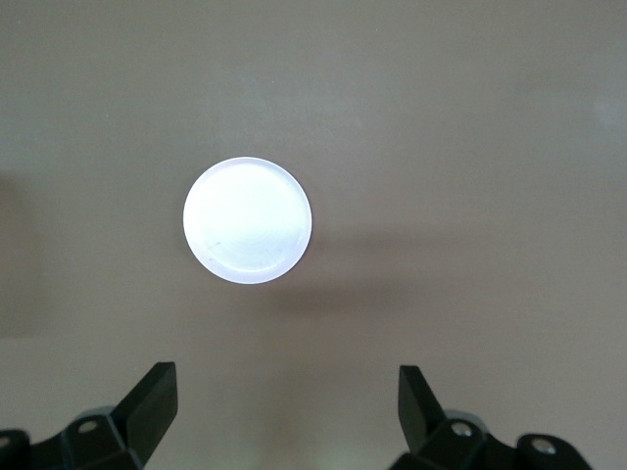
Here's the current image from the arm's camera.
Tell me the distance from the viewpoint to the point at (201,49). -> 52.4 cm.
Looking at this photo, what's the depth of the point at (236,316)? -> 59.0 cm.
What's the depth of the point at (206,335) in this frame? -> 59.4 cm.
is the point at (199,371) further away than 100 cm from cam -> No.
